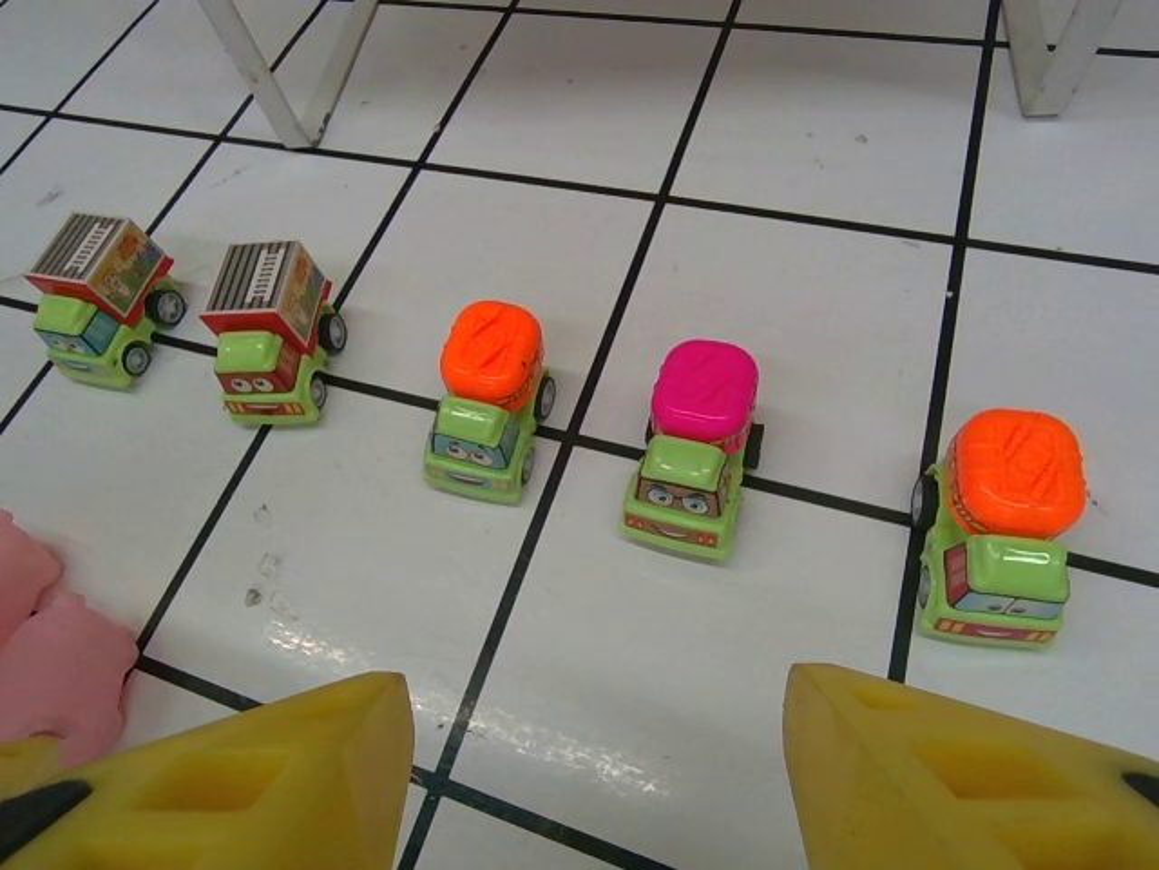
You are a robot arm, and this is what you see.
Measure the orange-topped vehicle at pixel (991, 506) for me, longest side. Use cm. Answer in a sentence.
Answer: The length of the orange-topped vehicle at pixel (991, 506) is about 5.4 cm.
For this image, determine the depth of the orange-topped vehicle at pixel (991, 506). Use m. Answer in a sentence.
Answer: The orange-topped vehicle at pixel (991, 506) is at a depth of 0.156 m.
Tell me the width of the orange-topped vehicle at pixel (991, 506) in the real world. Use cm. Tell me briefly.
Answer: The orange-topped vehicle at pixel (991, 506) is roughly 3.5 cm across.
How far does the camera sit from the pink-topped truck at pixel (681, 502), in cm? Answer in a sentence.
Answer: Along the camera's viewing axis, the pink-topped truck at pixel (681, 502) is 17.8 cm out.
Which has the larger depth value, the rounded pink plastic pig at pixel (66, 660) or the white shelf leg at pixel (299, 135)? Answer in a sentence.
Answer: In terms of distance to the camera, between the rounded pink plastic pig at pixel (66, 660) and the white shelf leg at pixel (299, 135) the larger belongs to the white shelf leg.
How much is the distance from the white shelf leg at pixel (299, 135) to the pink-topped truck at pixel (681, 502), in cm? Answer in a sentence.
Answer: The distance from the white shelf leg at pixel (299, 135) to the pink-topped truck at pixel (681, 502) is 22.7 cm.
